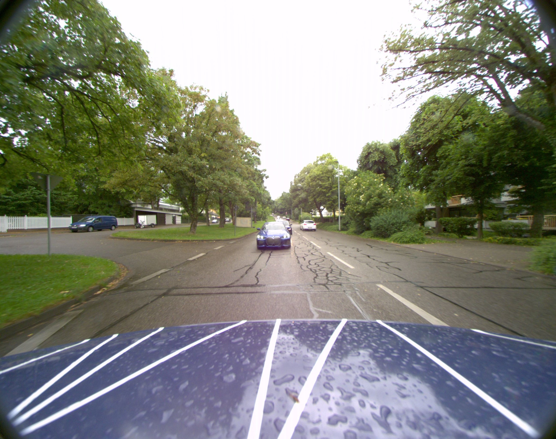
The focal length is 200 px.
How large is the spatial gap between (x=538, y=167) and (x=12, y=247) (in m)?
27.2

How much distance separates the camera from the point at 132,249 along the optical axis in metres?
10.7

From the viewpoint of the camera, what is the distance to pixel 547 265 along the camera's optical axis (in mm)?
5318

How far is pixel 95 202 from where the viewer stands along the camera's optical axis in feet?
95.7

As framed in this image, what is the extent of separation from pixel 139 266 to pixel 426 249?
1347cm

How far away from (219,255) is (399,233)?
39.7 ft

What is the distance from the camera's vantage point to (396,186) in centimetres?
2195

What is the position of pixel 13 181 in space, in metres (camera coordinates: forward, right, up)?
(7.44, -10.12, 1.53)

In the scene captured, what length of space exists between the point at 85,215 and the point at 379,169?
37723 millimetres

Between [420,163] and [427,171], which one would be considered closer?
[427,171]

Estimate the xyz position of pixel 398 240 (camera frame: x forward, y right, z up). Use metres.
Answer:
(12.56, 7.71, -1.22)

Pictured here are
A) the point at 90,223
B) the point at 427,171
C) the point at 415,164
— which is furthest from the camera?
the point at 90,223

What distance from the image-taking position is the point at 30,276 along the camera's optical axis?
17.7 ft

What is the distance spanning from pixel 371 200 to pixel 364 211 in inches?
56.8

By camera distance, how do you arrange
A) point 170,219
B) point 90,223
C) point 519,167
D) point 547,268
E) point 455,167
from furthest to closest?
point 170,219, point 90,223, point 455,167, point 519,167, point 547,268

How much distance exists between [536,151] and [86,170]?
74.1 ft

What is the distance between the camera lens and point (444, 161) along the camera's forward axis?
13420mm

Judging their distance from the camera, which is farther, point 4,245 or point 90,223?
point 90,223

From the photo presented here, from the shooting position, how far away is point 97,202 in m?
29.0

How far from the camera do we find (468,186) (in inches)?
453

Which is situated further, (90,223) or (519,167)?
(90,223)

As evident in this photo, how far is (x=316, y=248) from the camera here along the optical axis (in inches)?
422

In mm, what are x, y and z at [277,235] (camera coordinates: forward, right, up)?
(10104, -93, -740)
